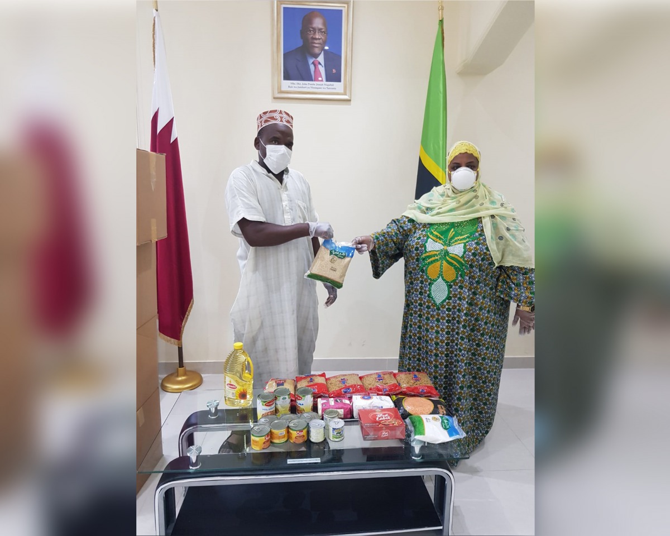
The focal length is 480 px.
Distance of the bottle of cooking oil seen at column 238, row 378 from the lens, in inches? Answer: ~82.4 in
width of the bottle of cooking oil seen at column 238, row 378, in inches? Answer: ~4.7 in
